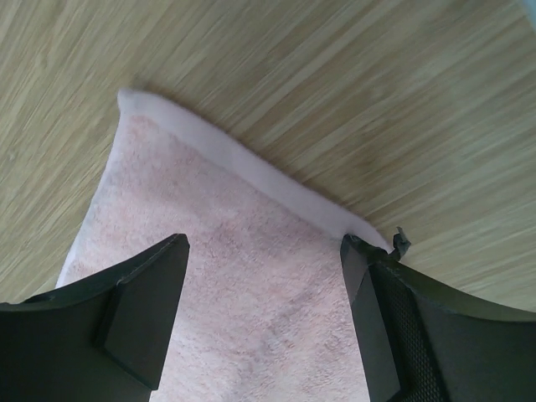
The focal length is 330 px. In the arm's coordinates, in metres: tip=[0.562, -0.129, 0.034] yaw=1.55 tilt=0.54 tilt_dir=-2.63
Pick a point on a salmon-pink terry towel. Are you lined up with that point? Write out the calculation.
Salmon-pink terry towel: pixel (263, 331)
Going straight down, the gripper lands at: (272, 225)
Gap right in the picture: about -0.005 m
Gap up in the picture: about -0.073 m
Picture right, in the arm's axes = (cos(yaw), sin(yaw)) = (cos(1.55), sin(1.55)) = (0.021, 1.000)
Picture up, in the arm's axes = (-sin(yaw), cos(yaw)) = (-1.000, 0.021)
Move = gap right * picture right + gap up * picture up = -0.005 * (0.021, 1.000) + (-0.073) * (-1.000, 0.021) = (0.073, -0.007) m
Goal = tip + move = (0.562, -0.129) + (0.073, -0.007) = (0.635, -0.136) m
Length of the move = sqrt(0.073^2 + (-0.007)^2) = 0.073 m
Lined up (within 0.02 m)? 0.073 >= 0.02, so no
